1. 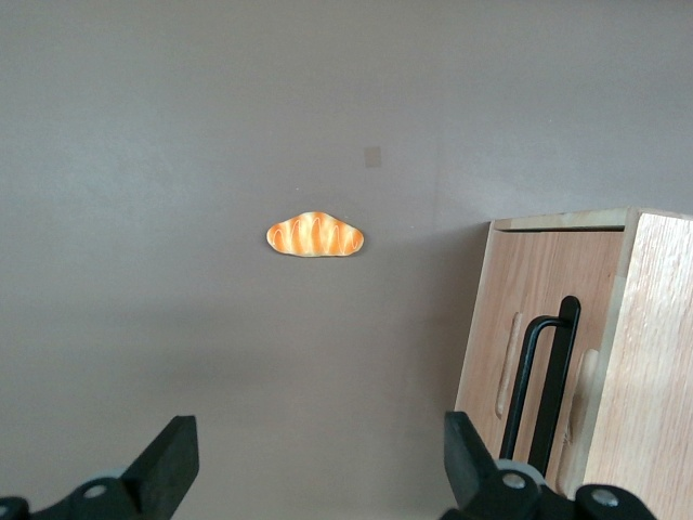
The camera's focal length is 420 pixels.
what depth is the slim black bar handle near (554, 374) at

approximately 36.3 centimetres

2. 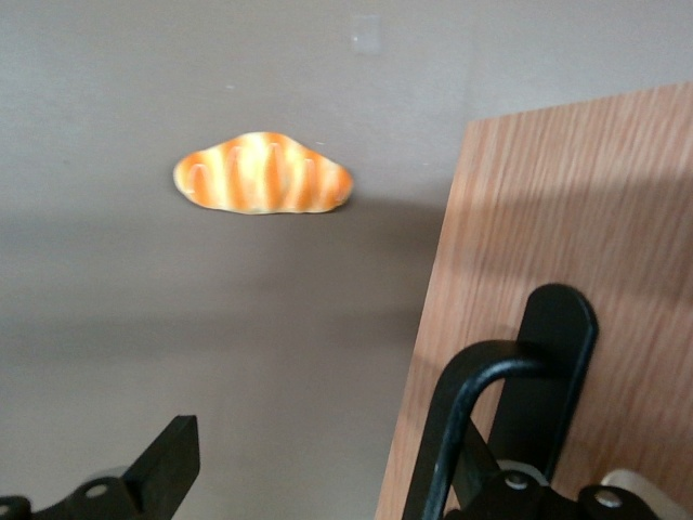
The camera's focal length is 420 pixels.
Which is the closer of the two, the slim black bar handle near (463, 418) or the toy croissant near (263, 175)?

the slim black bar handle

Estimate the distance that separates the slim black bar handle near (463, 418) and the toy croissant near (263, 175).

approximately 23.8 centimetres

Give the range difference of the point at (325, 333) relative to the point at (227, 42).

approximately 7.6 centimetres

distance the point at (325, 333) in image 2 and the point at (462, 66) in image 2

approximately 26.5 centimetres

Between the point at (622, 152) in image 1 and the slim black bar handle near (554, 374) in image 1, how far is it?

approximately 41.1 centimetres

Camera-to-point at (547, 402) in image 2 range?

approximately 13.5 centimetres

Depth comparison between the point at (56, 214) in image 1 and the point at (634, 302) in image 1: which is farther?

the point at (56, 214) in image 1

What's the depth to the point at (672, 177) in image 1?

approximately 60.2 centimetres

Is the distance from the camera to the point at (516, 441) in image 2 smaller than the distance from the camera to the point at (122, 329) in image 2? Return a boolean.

true

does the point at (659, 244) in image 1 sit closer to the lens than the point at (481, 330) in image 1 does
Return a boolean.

true

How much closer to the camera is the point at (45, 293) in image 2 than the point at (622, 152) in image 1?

26.9 centimetres

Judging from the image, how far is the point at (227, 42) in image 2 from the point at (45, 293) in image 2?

approximately 24.4 centimetres

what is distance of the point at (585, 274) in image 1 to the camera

approximately 34.7 centimetres

